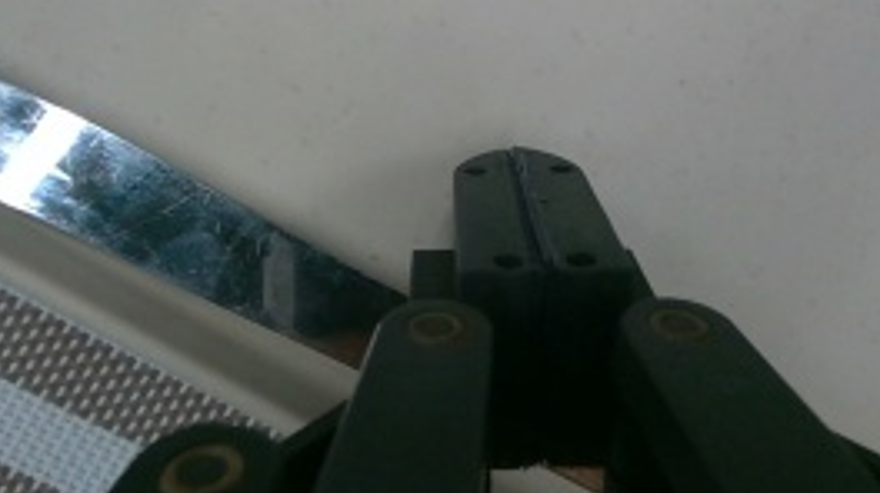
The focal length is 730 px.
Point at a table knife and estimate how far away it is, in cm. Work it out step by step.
Position in the image: (48, 168)
Opposite edges: (35, 217), (82, 117)
Size in the image = √((82 − 35)² + (217 − 117)²) = 110 px
Actual size ≈ 1.6 cm
Depth = focal length × actual size ÷ size in the image = 730 × 1.6 ÷ 110 = 10.6 cm
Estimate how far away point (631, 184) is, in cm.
11.6
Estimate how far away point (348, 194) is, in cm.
10.9
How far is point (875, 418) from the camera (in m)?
0.125
